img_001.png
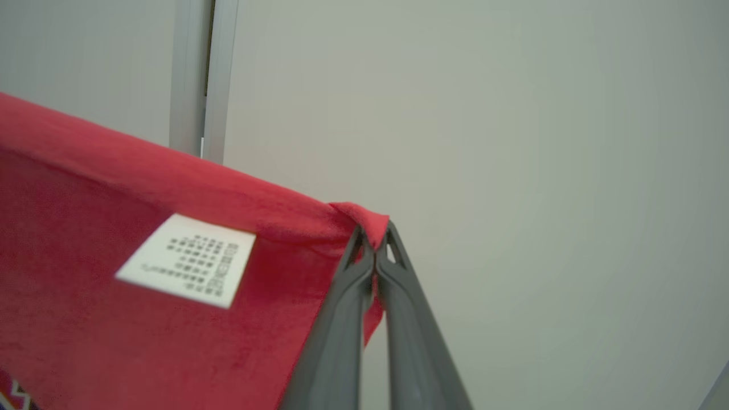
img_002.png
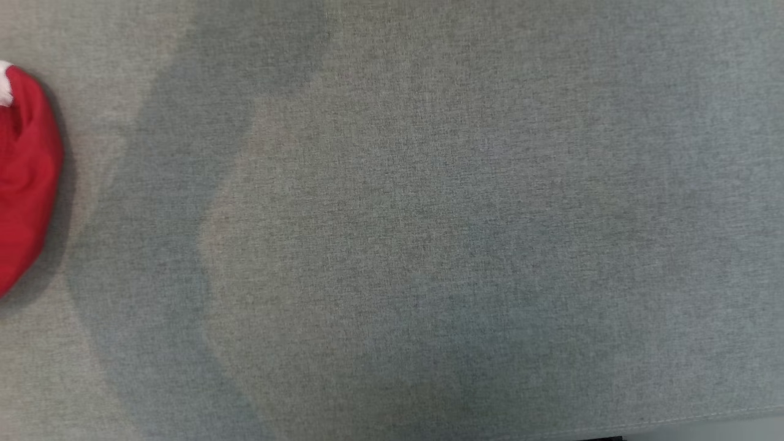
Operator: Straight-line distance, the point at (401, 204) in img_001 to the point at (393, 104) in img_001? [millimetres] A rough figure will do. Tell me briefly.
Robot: Around 148 mm.
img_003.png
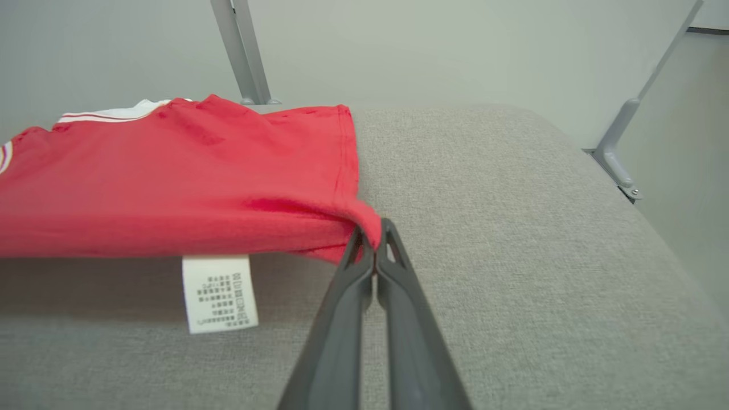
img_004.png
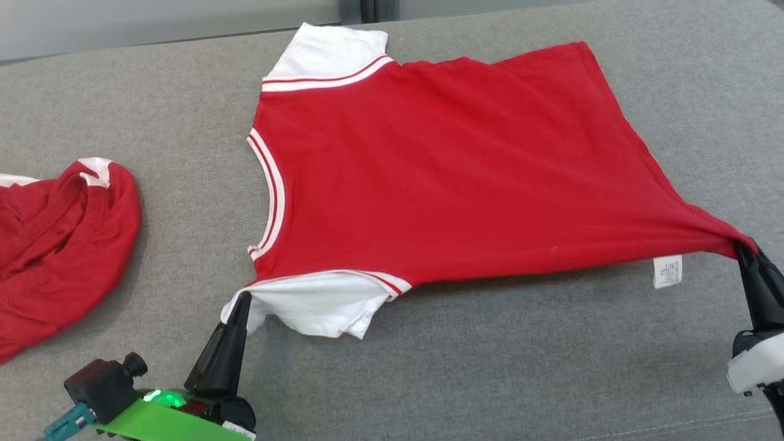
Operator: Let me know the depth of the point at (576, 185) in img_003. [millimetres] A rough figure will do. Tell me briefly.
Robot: Maybe 294 mm.
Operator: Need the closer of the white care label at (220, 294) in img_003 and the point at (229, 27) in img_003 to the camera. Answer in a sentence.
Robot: Pretty sure it's the white care label at (220, 294) in img_003.
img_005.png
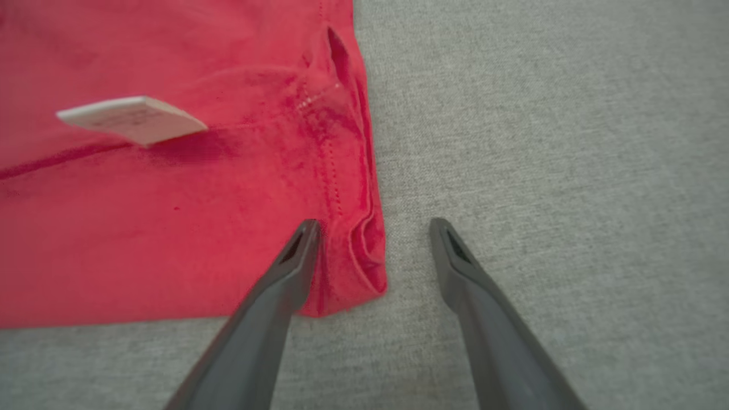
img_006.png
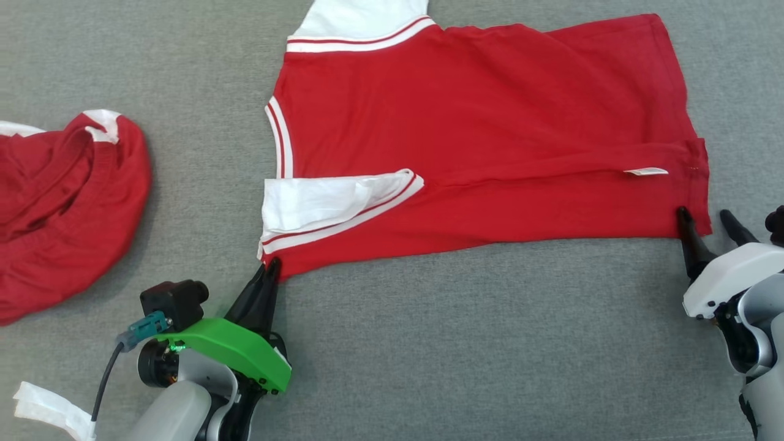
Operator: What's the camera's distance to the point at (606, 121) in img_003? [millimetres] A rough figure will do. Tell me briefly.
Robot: Estimated at 758 mm.
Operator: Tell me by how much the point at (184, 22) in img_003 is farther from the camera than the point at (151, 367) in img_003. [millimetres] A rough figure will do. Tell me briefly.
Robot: Estimated 425 mm.
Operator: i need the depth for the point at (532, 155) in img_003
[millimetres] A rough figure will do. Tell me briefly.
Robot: About 326 mm from the camera.
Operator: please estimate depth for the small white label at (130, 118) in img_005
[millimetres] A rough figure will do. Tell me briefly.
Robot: Maybe 88 mm.
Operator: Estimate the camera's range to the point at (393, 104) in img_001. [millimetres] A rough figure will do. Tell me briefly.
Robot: Maybe 408 mm.
